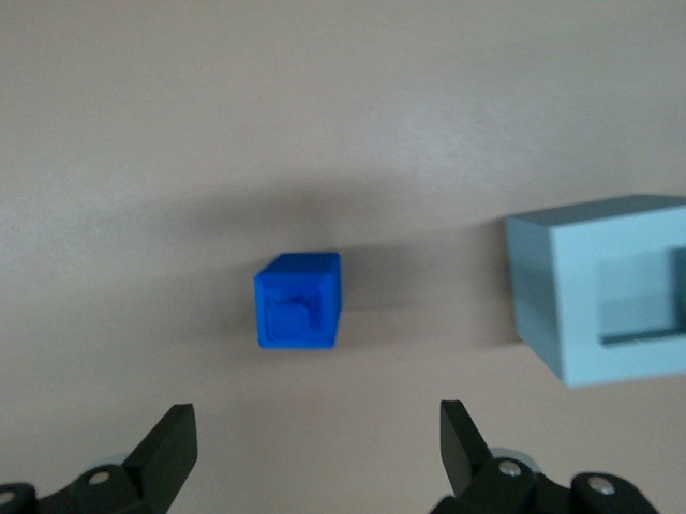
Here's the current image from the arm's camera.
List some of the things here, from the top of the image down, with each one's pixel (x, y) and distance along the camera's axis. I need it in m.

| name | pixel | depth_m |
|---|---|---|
| light blue box | [599, 287] | 0.229 |
| blue cube | [298, 297] | 0.240 |

